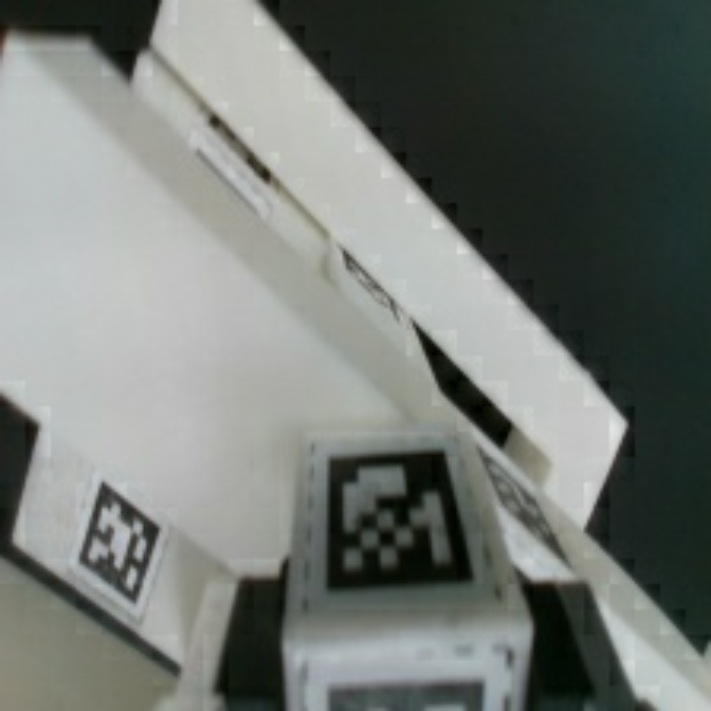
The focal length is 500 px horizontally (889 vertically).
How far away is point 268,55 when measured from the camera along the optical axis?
0.143 m

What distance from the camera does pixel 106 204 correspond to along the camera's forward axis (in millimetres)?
90

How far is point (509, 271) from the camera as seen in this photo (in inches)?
7.66

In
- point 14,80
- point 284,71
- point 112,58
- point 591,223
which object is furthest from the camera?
point 591,223

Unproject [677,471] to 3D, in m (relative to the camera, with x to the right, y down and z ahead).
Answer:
(0.137, 0.030, 0.218)

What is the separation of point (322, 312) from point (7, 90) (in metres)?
0.060

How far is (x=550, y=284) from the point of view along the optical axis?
7.76 inches

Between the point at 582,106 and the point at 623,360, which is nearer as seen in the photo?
the point at 582,106

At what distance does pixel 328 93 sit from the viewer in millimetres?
147

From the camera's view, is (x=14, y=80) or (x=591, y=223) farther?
(x=591, y=223)

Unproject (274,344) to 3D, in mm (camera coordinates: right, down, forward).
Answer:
(-17, -1, 98)

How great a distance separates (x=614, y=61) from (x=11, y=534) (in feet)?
0.822

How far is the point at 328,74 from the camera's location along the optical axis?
0.175 metres

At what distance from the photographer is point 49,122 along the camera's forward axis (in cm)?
8.7

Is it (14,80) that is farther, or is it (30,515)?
(30,515)

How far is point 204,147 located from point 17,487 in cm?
12.0

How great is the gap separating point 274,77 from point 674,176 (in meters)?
0.153

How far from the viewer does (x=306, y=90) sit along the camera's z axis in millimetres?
146

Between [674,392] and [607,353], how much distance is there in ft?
0.107

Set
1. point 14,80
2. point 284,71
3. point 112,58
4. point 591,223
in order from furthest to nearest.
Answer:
point 591,223 → point 112,58 → point 284,71 → point 14,80

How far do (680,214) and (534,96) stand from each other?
0.067 m

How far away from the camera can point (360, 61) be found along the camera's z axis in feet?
0.576

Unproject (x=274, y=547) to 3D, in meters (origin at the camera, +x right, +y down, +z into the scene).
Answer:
(-0.018, 0.023, 0.104)
